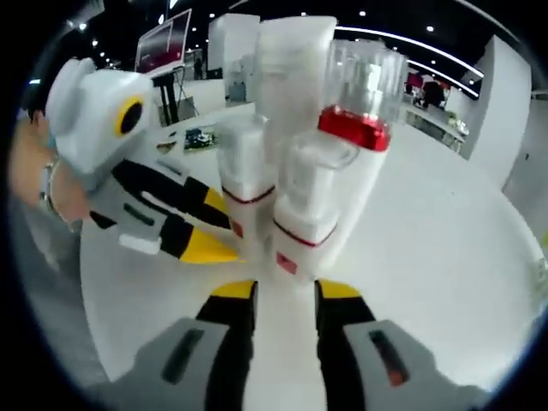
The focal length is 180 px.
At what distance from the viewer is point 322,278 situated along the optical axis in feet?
0.49

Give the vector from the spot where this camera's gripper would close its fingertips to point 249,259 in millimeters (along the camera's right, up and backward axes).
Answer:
(-41, 3, -25)

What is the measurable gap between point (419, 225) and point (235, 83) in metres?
4.56

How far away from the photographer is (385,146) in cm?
7.0

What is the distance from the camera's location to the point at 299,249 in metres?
0.08

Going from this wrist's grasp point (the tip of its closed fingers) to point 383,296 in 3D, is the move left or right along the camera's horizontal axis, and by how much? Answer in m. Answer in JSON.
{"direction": "right", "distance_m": 0.083}

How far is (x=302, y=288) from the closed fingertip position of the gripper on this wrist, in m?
0.03

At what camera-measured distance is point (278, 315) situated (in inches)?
4.85

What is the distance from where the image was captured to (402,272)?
15.0 cm

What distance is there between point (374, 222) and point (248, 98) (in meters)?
4.17

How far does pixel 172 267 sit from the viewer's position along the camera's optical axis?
143mm

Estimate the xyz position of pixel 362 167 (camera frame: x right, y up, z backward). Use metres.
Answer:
(0.038, 0.016, -0.078)

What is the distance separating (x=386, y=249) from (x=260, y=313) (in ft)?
0.48

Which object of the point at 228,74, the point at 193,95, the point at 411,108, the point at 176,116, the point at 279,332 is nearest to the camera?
the point at 279,332

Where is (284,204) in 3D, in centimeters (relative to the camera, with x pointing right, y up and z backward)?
(0.1, -0.1, -7.8)

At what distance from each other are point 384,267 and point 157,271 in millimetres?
230

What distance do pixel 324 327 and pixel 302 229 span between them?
4.9 cm

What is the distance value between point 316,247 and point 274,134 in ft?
0.26

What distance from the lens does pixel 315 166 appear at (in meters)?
0.06

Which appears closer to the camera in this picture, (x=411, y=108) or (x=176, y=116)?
(x=176, y=116)

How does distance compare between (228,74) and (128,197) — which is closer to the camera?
(128,197)

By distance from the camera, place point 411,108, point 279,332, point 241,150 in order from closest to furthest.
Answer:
point 241,150
point 279,332
point 411,108

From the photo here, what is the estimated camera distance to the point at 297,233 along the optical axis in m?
0.08

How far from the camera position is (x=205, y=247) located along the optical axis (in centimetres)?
12.6

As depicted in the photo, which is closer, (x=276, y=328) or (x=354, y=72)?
(x=354, y=72)

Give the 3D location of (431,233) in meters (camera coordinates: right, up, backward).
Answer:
(0.213, -0.046, -0.190)

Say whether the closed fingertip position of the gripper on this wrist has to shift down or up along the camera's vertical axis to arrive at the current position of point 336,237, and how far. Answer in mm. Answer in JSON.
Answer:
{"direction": "up", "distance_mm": 31}
